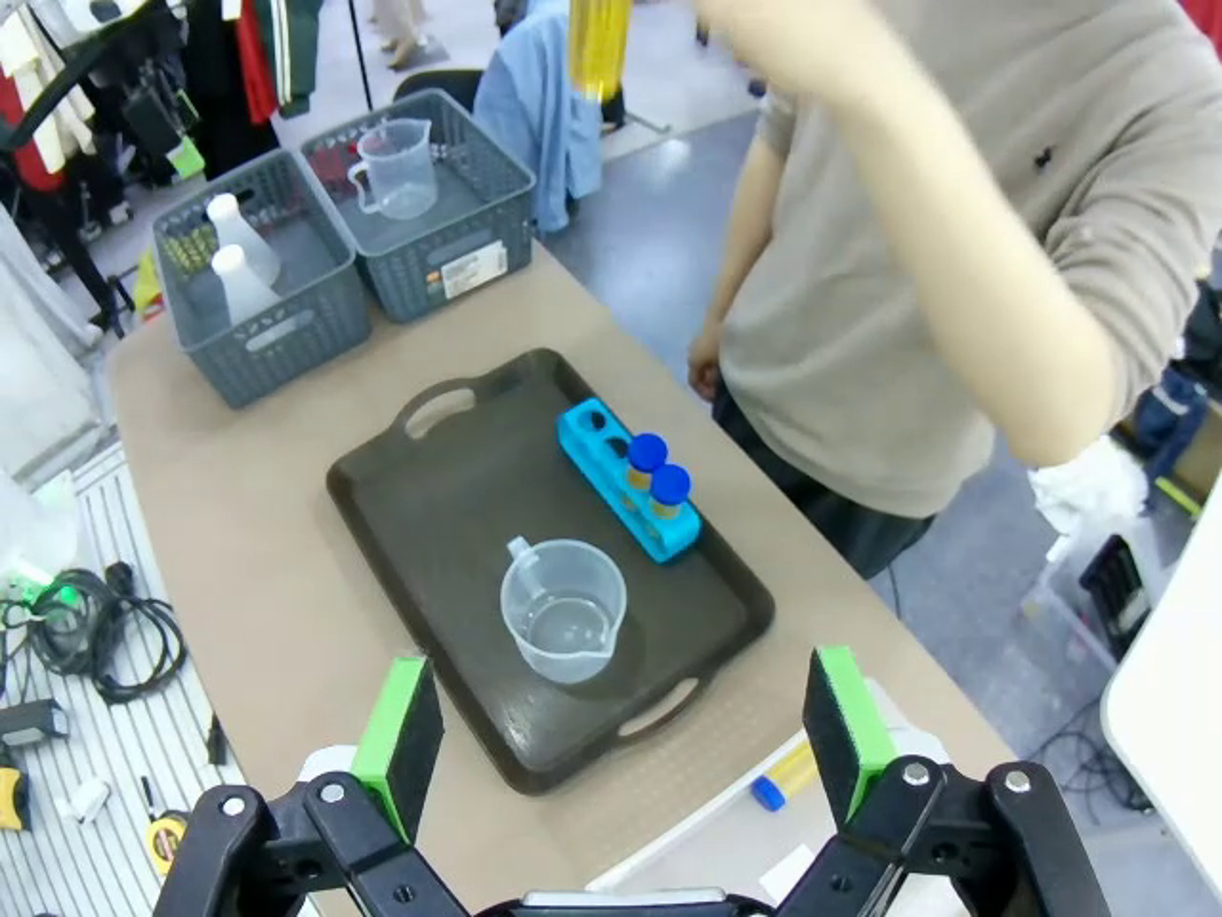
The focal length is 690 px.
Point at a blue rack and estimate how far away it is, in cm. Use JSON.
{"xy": [596, 440], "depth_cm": 65.5}
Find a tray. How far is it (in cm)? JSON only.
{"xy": [430, 501], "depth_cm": 68.3}
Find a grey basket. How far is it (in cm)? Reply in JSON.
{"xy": [468, 239], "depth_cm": 75.5}
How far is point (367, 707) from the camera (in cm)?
58.4
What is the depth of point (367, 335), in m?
0.788
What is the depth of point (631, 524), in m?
0.659
